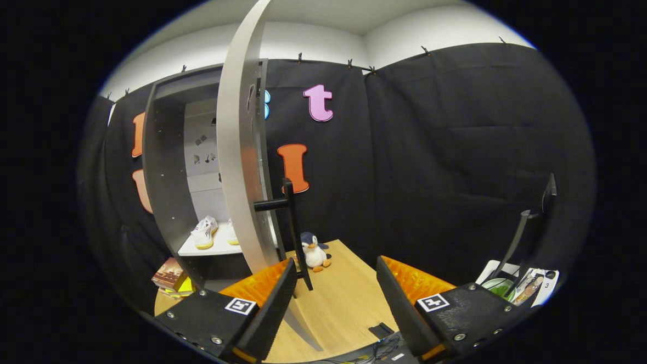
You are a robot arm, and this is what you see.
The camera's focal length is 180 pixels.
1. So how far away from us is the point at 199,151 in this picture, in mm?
619
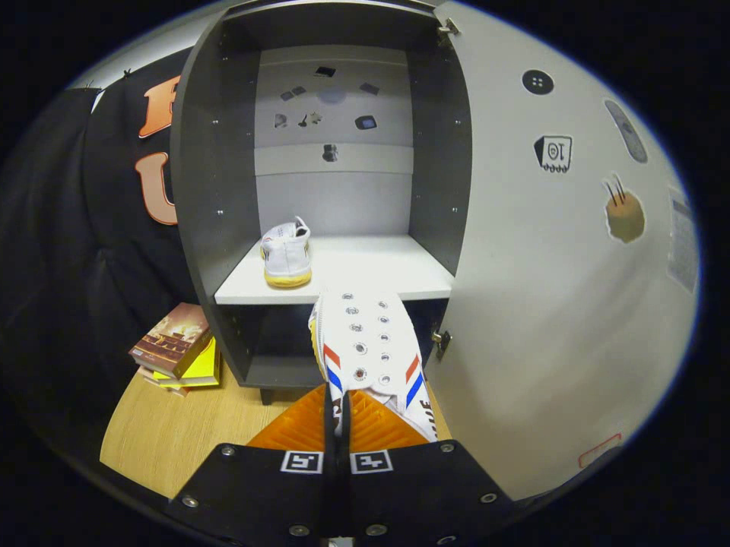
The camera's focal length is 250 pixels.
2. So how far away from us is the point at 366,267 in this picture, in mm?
403
